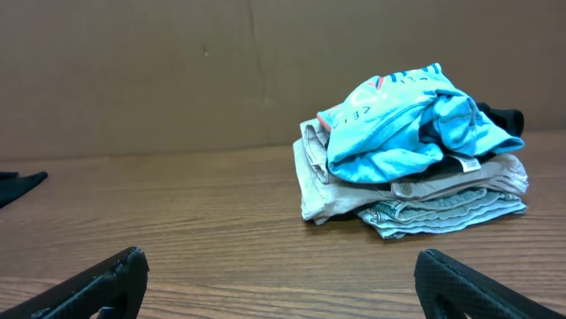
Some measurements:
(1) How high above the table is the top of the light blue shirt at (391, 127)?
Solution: About 16.7 centimetres
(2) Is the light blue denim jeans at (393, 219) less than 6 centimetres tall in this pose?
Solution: Yep
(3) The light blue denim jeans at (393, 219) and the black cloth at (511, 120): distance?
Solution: About 19.9 centimetres
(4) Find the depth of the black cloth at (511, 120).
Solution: About 35.7 centimetres
